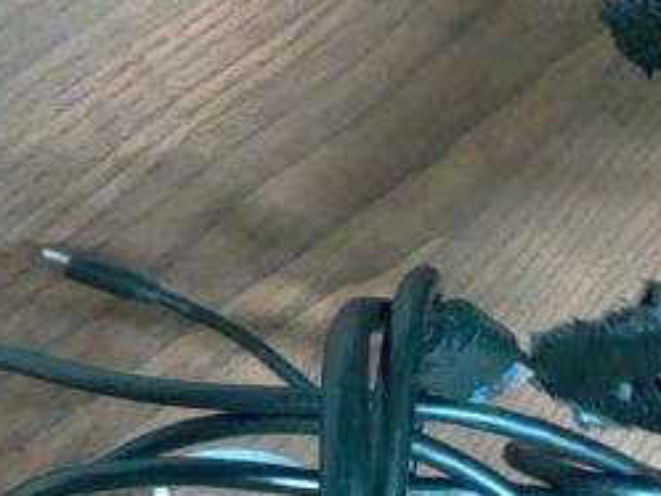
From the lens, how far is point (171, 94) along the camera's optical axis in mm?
277

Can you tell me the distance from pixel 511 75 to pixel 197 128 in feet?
0.366

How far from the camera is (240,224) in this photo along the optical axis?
26.5cm

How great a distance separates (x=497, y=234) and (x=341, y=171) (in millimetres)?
55

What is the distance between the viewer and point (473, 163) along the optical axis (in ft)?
0.946

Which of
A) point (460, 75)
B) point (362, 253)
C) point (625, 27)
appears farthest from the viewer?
point (460, 75)

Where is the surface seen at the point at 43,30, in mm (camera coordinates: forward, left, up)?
(277, 90, 68)

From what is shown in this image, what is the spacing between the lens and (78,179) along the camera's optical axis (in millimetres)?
261

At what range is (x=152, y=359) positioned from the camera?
0.244m

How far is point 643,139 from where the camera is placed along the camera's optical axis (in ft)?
1.002

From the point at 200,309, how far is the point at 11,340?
5.2 cm

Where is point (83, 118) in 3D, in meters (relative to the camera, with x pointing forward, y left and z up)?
(0.269, 0.075, 0.039)

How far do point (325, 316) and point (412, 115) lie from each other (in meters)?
0.078

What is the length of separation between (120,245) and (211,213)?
0.094 feet

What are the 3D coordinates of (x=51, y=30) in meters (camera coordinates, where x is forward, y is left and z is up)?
(0.278, 0.088, 0.068)

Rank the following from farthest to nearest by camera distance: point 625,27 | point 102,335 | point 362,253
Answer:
point 362,253, point 102,335, point 625,27

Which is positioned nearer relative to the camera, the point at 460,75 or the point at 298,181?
the point at 298,181

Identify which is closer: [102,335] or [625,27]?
[625,27]

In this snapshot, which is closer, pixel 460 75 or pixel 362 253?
pixel 362 253

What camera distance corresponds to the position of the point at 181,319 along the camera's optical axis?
25.0 cm

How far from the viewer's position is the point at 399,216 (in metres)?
0.276

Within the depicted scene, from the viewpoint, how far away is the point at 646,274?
0.285 meters

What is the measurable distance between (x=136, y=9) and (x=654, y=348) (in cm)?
21.4
